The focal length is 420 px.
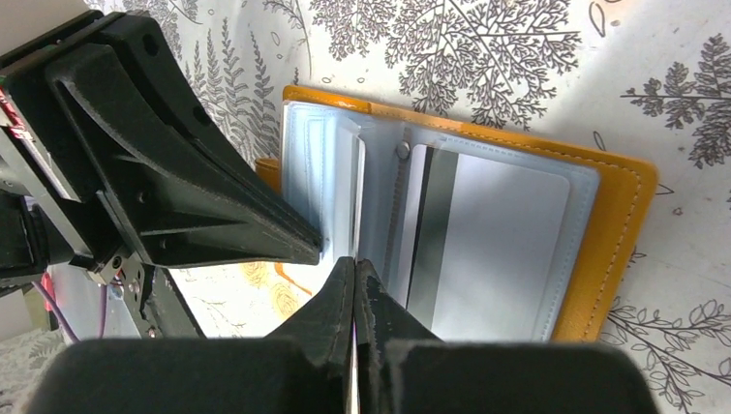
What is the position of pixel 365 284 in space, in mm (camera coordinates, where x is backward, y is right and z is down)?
(-112, 0, 21)

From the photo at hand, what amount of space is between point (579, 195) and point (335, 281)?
0.07m

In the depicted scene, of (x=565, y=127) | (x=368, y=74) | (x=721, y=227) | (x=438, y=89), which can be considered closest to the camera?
(x=721, y=227)

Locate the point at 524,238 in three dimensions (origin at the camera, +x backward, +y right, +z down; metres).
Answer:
(-0.133, 0.050, 0.010)

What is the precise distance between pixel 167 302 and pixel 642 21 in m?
0.39

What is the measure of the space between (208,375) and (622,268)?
4.75 inches

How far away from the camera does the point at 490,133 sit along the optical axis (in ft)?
0.46

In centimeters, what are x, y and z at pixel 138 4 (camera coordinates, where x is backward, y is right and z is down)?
(-31.5, -17.2, -15.4)

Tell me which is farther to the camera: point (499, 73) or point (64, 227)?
point (64, 227)

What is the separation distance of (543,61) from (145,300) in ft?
1.34

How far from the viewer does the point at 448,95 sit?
0.15 metres

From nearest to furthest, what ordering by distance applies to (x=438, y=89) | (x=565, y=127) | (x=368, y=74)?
(x=565, y=127)
(x=438, y=89)
(x=368, y=74)

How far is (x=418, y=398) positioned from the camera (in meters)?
0.03

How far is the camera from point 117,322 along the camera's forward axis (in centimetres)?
49.5

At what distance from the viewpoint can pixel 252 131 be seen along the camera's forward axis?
0.780 feet

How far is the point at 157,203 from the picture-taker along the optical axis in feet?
0.61

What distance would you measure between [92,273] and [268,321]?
0.11 metres

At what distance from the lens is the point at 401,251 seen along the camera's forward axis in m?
0.17

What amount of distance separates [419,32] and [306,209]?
0.09 m

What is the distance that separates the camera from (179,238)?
0.20 m

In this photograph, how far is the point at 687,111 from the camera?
105 mm

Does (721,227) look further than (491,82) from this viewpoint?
No
